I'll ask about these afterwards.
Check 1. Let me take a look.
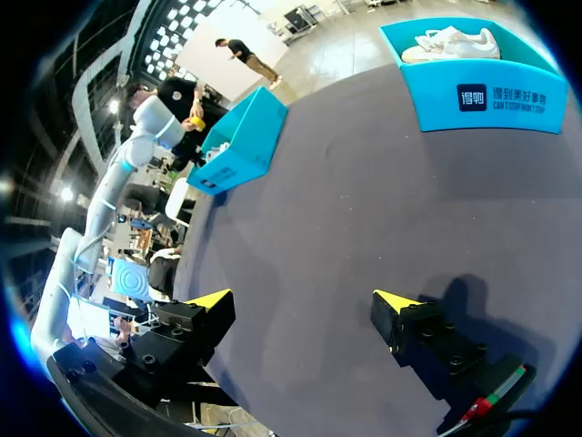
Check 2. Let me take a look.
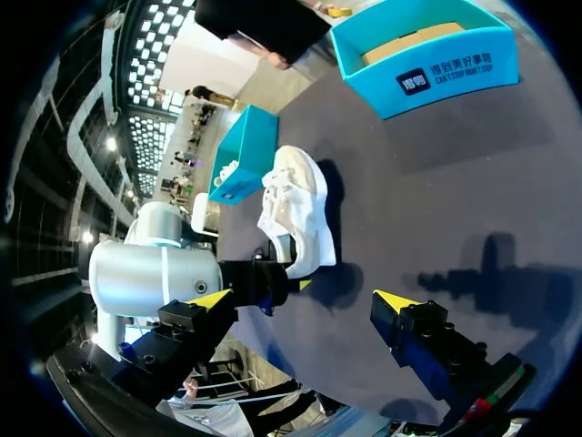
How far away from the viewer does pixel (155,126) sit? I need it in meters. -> Roughly 5.198 m
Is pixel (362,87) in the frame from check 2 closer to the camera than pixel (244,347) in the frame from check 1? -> Yes
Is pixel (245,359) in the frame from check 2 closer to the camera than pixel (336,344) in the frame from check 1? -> No
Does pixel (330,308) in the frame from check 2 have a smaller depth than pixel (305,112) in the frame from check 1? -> Yes
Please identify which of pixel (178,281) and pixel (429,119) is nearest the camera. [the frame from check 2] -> Pixel (178,281)
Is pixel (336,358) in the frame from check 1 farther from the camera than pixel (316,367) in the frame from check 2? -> No
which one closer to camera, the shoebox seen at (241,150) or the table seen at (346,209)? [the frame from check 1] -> The table
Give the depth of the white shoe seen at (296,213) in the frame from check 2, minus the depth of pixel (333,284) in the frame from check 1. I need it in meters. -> 0.057 m
